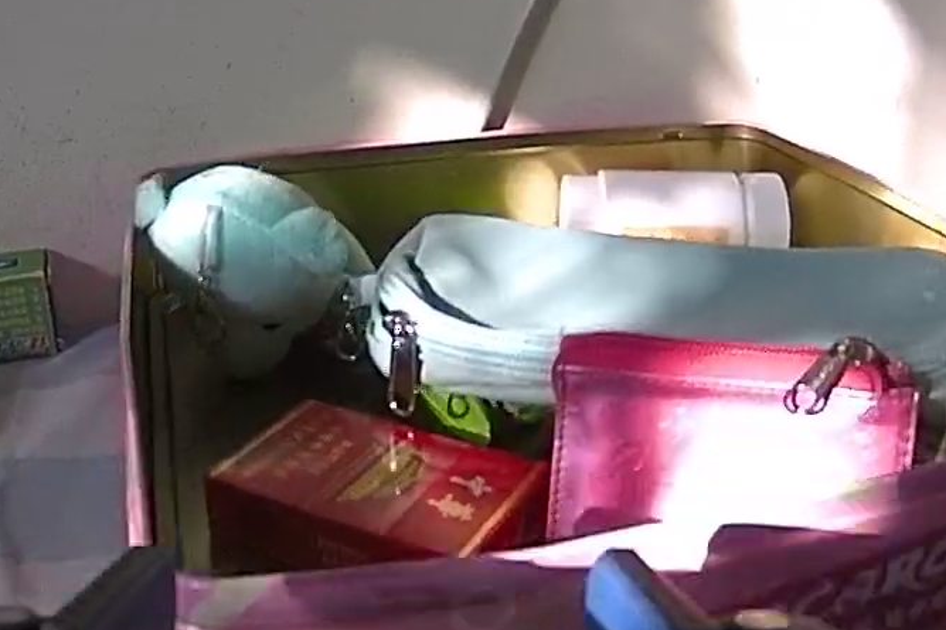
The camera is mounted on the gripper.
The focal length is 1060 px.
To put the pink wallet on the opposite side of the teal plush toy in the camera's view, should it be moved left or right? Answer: Left.
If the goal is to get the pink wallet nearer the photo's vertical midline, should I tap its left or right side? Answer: Right.
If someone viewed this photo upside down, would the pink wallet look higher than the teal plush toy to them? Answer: Yes.
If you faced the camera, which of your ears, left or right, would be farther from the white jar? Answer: Right.
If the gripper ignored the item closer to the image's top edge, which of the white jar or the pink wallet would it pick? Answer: The pink wallet.
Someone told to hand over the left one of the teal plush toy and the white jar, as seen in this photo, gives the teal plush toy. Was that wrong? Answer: No.
